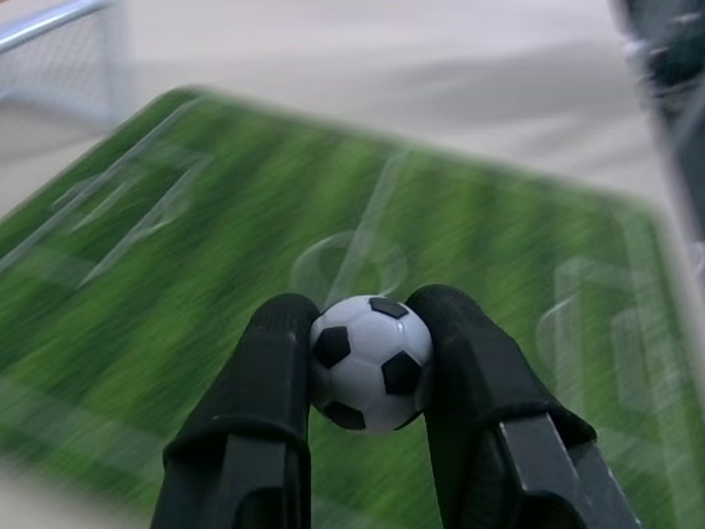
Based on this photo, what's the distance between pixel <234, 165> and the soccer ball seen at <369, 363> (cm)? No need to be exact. 19 centimetres
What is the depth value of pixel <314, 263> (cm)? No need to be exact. 20 centimetres
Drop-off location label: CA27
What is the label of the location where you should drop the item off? CA27
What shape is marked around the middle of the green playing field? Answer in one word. Circle
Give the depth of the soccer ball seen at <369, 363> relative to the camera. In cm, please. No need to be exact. 8 centimetres
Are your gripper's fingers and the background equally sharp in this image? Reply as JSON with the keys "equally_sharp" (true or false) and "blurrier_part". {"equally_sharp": false, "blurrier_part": "background"}
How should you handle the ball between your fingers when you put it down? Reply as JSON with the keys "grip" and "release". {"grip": "steady and gentle, without squeezing hard", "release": "lower it to the surface and open slowly so it doesn't roll away"}
